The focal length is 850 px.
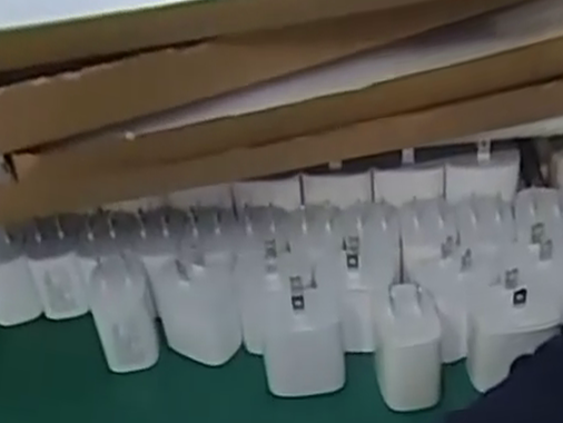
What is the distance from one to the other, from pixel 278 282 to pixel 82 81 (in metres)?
0.138

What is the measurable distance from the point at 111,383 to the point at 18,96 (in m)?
0.172

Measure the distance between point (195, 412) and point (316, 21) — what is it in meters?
0.218

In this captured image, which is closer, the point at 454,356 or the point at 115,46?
the point at 115,46

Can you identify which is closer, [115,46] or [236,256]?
[115,46]

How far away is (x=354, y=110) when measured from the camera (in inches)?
16.52

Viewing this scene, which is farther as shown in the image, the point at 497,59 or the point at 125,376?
the point at 125,376

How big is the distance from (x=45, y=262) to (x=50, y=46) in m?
0.136

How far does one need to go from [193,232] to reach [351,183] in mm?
94

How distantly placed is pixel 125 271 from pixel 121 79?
104mm

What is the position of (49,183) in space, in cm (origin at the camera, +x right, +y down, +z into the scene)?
(-11.3, -1.4, 40.8)

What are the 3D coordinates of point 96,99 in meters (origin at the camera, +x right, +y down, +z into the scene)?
(-0.088, -0.053, 0.397)

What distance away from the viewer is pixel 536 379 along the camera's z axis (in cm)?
35.3

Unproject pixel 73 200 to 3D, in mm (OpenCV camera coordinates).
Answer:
(-104, -5, 421)

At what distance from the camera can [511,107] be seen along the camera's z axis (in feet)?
1.453

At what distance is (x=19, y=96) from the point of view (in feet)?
1.250

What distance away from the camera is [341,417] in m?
0.466

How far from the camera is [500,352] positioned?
0.404m

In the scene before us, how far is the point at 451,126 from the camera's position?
0.441 metres

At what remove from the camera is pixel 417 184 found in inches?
19.11

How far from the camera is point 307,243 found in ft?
1.502
